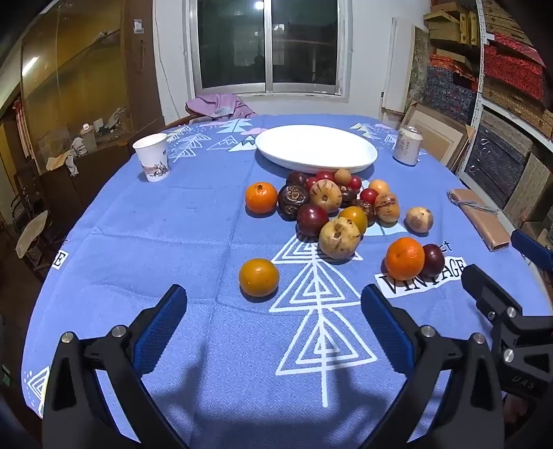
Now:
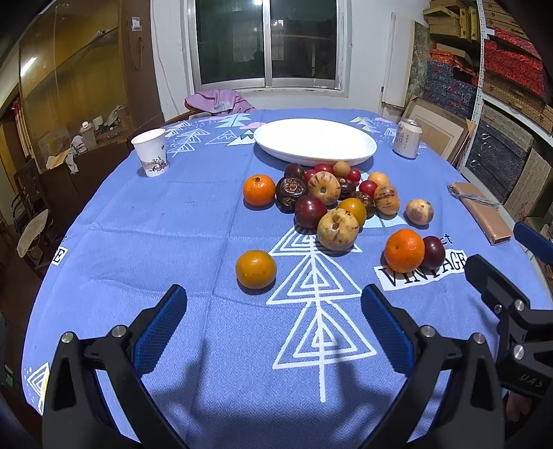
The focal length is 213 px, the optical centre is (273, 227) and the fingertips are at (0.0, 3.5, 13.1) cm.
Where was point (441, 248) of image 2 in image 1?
[440, 255]
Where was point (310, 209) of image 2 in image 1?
[312, 217]
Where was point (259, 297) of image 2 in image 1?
[261, 304]
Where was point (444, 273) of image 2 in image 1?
[443, 280]
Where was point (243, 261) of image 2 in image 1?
[246, 269]
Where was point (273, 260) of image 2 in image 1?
[276, 268]
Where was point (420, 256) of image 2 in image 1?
[420, 264]
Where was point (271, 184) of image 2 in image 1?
[274, 192]
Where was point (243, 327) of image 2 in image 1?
[246, 333]
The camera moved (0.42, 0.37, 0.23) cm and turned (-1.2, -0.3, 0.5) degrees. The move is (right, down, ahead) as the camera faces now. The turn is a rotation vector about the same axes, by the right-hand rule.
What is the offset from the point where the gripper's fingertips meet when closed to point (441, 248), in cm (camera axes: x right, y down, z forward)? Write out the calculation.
In image 1: (440, 255)
Lens distortion: too large to triangulate
Depth by eye ≈ 18.5 cm
Right of the camera ≈ 19.0 cm
Down from the camera ≈ 2.3 cm
Offset = (right, down, depth) − fingertips = (19.0, 2.3, 18.5) − (0.0, 3.5, 13.1) = (19.0, -1.2, 5.4) cm
Between the fingers? no
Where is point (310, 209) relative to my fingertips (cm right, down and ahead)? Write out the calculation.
In image 1: (312, 217)
Lens distortion: small
Without the rotation = (312, 217) rotated by (1.2, 0.3, -0.5) degrees = (313, 212)
Shift in x = 313 − 310 = 3 px, too small to triangulate
Depth by eye ≈ 24.0 cm
Right of the camera = (x − centre x) × depth / focal length = (310 − 273) × 24.0 / 213 = 4.2 cm
Down from the camera = (y − centre y) × depth / focal length = (209 − 227) × 24.0 / 213 = -2.0 cm
Offset = (right, down, depth) − fingertips = (4.2, -2.0, 24.0) − (0.0, 3.5, 13.1) = (4.2, -5.5, 10.9) cm
Between the fingers? no
